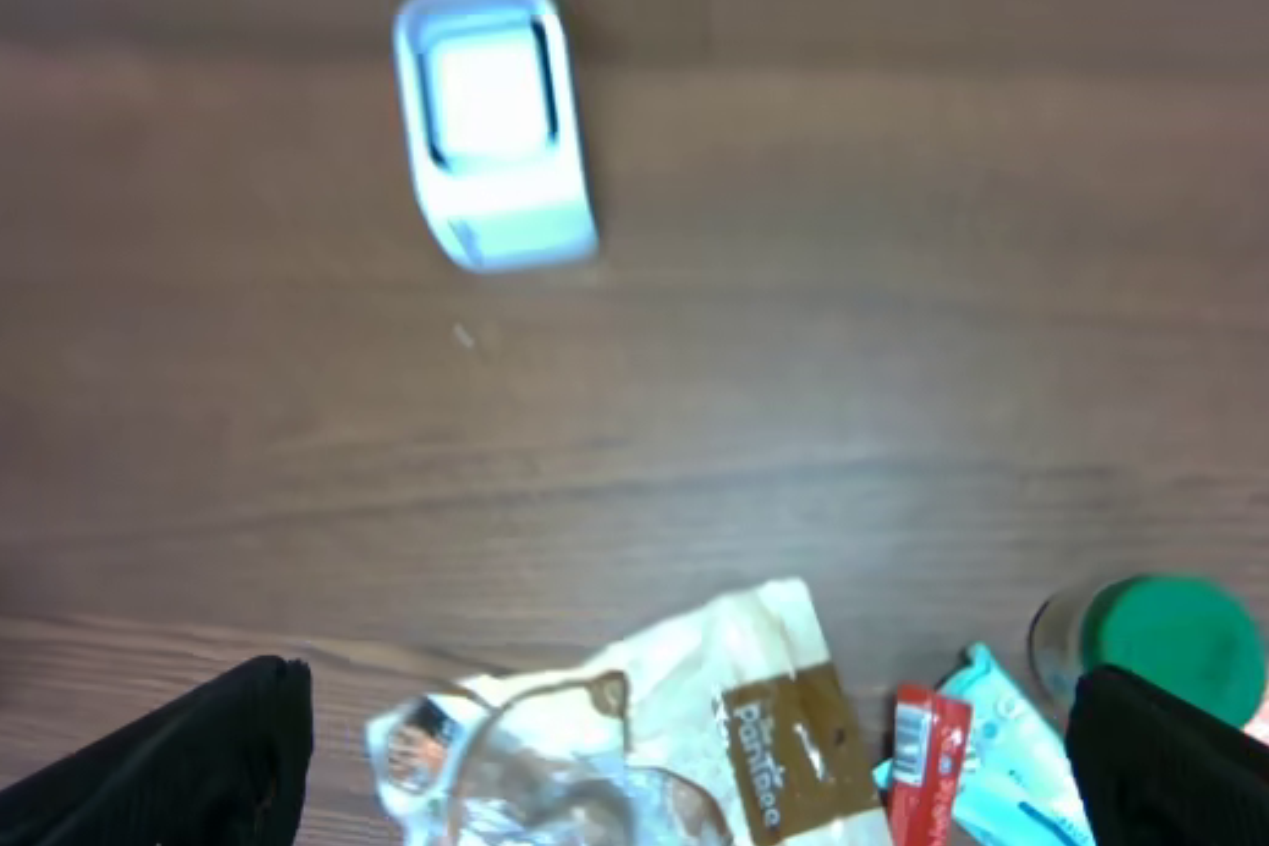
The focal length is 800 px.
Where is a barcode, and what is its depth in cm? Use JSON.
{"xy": [910, 737], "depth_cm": 36.1}
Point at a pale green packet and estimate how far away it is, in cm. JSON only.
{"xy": [1020, 815], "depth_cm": 34.7}
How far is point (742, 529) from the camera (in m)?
0.421
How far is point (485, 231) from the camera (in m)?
0.438
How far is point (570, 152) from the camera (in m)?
0.419
